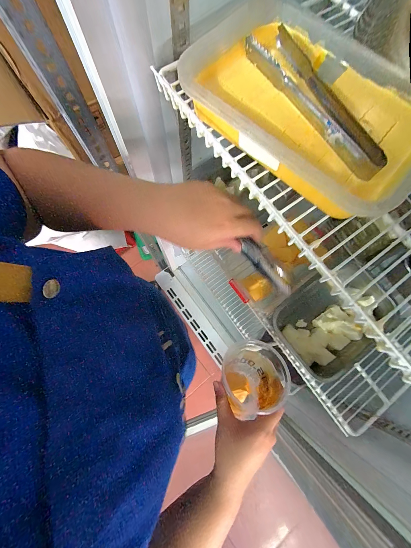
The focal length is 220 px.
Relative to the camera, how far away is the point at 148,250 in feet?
4.043

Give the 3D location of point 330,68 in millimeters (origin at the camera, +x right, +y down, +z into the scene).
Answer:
(134, -221, 238)

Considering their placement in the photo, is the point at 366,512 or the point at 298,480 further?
the point at 298,480

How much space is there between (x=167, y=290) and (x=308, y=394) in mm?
672

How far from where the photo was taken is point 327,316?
44.6 centimetres

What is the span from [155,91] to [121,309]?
29.8cm

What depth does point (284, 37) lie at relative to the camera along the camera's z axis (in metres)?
0.231

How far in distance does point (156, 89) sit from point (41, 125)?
0.303 m

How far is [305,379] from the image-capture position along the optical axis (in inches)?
16.99

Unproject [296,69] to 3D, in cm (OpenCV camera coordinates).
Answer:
(9.4, -21.1, 22.9)

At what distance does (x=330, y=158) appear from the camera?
20.2 cm

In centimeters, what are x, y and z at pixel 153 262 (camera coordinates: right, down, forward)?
(-30.0, -6.4, 127.9)

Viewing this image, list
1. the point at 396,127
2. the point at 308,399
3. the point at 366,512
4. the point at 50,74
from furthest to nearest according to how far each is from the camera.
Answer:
the point at 308,399 → the point at 366,512 → the point at 50,74 → the point at 396,127

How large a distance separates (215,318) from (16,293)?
879mm

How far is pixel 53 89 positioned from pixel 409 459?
0.762 meters

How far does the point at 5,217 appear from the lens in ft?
0.801

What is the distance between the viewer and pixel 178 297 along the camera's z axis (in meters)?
1.023

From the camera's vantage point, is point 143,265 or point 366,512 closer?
point 366,512

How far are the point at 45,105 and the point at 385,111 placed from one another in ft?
1.760

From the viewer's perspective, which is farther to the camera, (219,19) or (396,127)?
(219,19)

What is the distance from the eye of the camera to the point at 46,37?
0.820 ft

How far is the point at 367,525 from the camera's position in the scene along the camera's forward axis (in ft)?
1.025

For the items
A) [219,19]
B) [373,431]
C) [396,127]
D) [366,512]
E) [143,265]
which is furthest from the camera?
[143,265]
